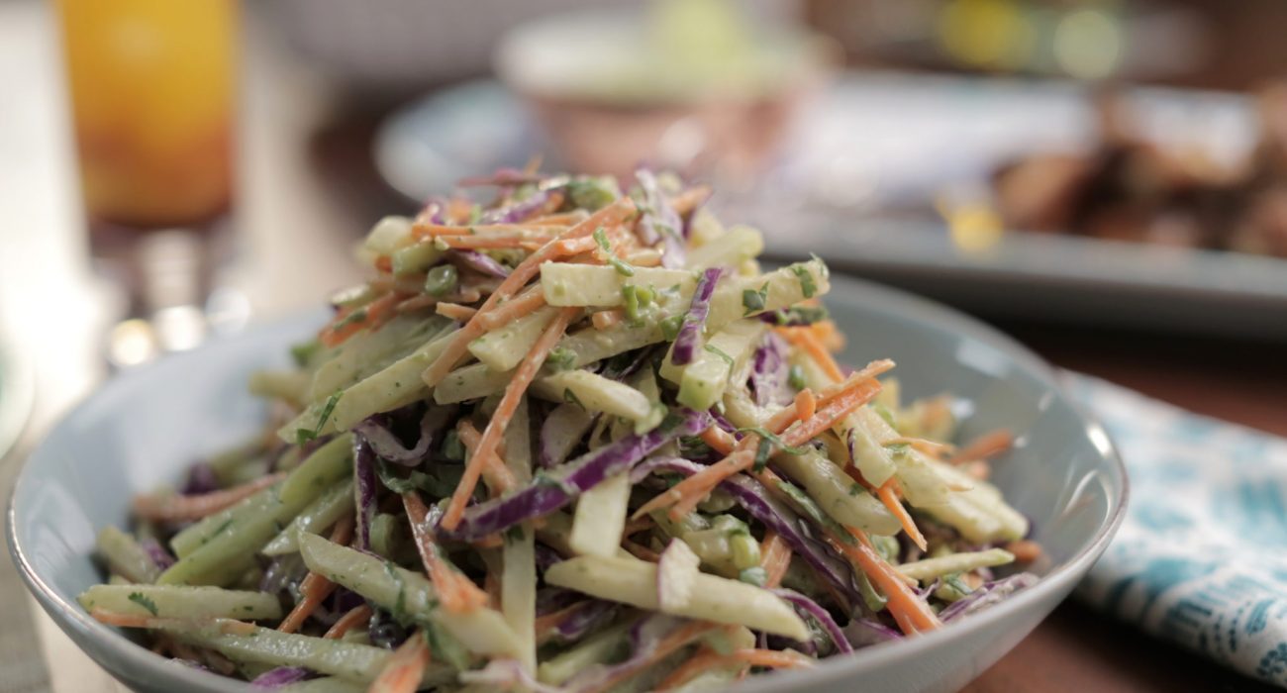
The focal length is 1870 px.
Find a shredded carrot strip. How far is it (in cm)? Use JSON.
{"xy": [776, 426], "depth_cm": 32.1}
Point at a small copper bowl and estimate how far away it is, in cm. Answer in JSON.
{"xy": [656, 95], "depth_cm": 71.8}
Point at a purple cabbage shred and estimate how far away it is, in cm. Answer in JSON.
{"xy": [695, 319], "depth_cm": 31.7}
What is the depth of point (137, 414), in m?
0.39
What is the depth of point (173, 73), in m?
0.53
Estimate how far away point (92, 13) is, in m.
0.52
